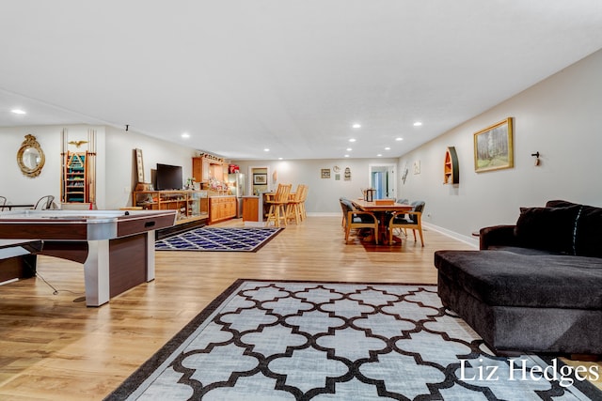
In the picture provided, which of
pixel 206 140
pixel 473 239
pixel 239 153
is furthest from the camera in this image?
pixel 239 153

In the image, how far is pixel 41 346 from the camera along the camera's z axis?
1.81 meters

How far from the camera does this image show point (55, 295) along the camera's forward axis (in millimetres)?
2740

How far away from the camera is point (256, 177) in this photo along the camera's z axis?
1212 centimetres

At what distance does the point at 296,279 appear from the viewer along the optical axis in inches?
127

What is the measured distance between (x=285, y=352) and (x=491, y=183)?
4.46m

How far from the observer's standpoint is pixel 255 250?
477 centimetres

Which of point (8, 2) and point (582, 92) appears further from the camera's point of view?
point (582, 92)

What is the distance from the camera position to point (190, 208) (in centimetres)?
808

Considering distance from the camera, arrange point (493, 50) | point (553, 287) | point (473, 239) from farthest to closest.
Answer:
1. point (473, 239)
2. point (493, 50)
3. point (553, 287)

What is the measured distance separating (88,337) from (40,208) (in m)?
5.48

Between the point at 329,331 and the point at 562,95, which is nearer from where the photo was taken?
the point at 329,331

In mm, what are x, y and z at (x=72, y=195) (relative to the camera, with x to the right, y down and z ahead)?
(-4467, -92, 5816)

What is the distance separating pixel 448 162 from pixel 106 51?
237 inches

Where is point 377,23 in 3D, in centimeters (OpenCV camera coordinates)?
(60, -138, 231)

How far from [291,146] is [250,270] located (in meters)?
5.59

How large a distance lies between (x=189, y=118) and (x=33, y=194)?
3.69 meters

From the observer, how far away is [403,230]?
24.6ft

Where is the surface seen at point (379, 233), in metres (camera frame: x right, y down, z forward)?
(1.68, 0.70, 6.34)

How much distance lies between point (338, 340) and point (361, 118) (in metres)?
4.29

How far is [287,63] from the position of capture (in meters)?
3.05

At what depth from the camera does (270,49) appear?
2.75 m

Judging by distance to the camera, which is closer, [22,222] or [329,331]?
[329,331]
